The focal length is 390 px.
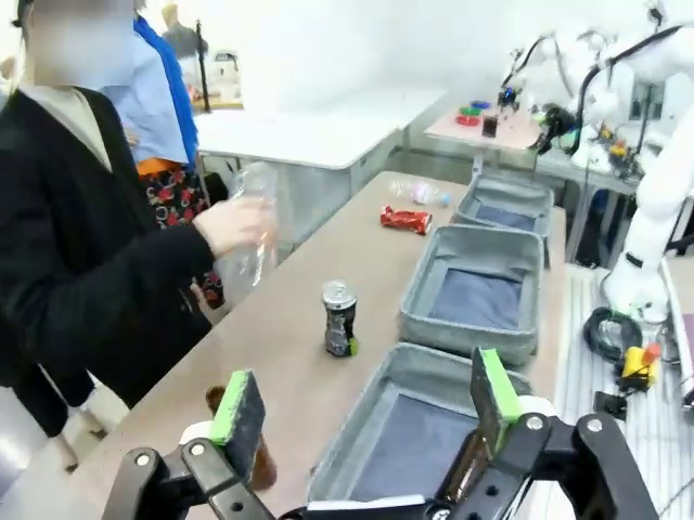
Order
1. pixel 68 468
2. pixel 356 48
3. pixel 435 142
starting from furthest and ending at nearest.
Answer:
pixel 435 142 > pixel 356 48 > pixel 68 468

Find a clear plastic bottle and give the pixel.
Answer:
[252, 217]

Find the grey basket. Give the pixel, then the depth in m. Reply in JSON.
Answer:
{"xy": [504, 195], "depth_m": 1.024}

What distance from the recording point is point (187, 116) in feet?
4.454

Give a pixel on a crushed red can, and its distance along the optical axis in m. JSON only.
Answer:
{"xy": [403, 220], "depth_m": 0.939}

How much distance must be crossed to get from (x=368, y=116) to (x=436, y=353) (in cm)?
198.8

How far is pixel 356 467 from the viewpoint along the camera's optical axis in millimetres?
474

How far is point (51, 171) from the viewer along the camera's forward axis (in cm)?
42.7

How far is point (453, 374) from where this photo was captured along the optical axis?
0.538 meters

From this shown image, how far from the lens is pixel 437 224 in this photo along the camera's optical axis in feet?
3.215

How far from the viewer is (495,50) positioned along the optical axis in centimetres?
297.8

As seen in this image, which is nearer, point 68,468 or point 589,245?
point 68,468

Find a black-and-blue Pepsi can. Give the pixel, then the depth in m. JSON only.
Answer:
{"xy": [338, 319], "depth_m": 0.583}

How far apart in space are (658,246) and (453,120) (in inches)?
64.14

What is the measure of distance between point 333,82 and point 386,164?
1074mm

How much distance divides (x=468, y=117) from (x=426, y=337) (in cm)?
194.2

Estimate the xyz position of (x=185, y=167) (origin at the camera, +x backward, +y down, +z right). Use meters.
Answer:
(-1.455, -0.396, -0.648)

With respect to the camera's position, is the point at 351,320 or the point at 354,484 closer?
the point at 354,484

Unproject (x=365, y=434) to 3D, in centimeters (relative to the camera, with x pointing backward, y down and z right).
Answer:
(-51.4, 23.5, 2.5)

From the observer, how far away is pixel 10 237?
1.186 feet

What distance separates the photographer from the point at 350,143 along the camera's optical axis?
1.493m
